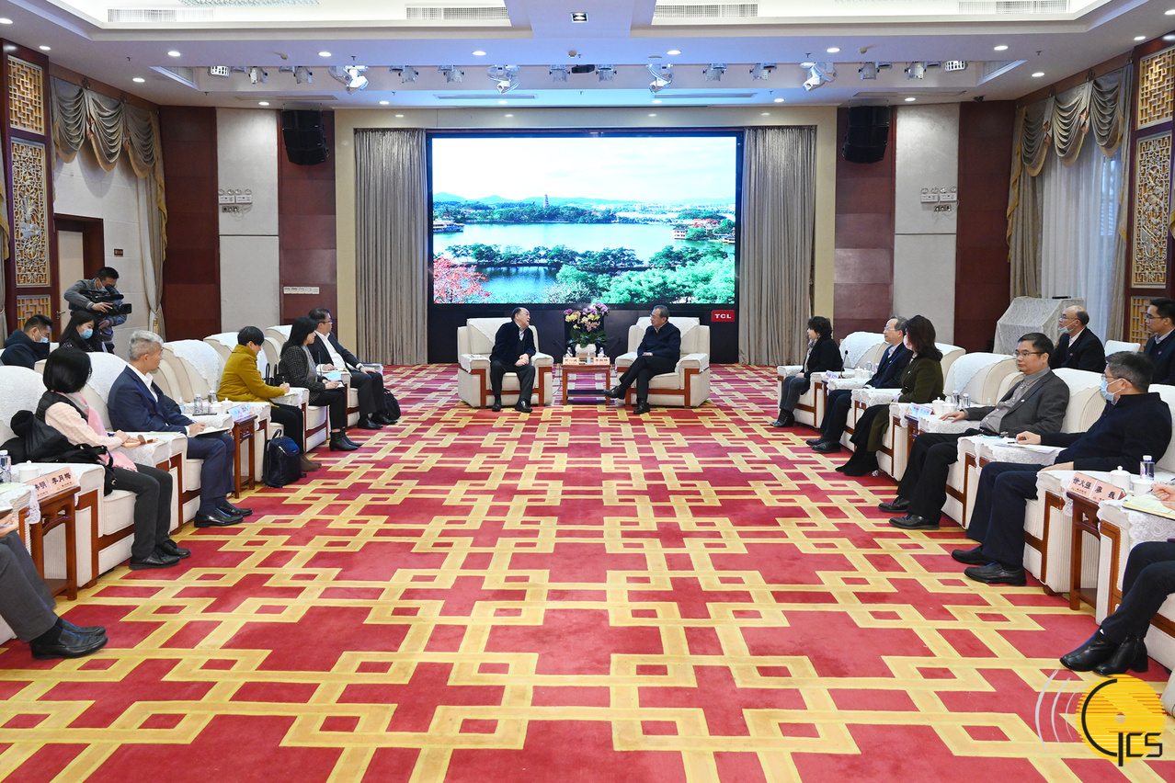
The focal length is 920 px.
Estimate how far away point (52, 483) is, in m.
3.93
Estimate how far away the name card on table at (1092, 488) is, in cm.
386.5
